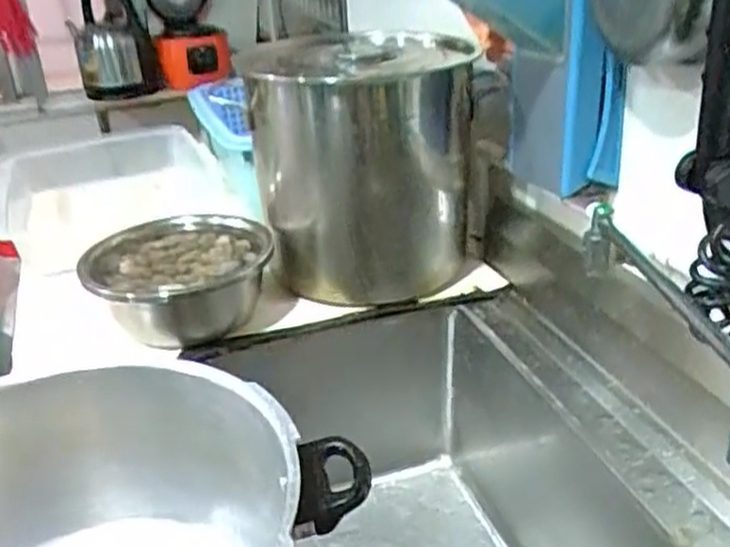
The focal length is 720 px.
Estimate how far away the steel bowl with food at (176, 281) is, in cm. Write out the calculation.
Endpoints: (81, 283), (272, 234)
True span ≈ 25.2 cm
Span in pixels = √((272 - 81)² + (283 - 234)²) = 197 px
Distance from the camera = focal length · true span / span in pixels = 720 · 25.2 / 197 = 92.1 cm
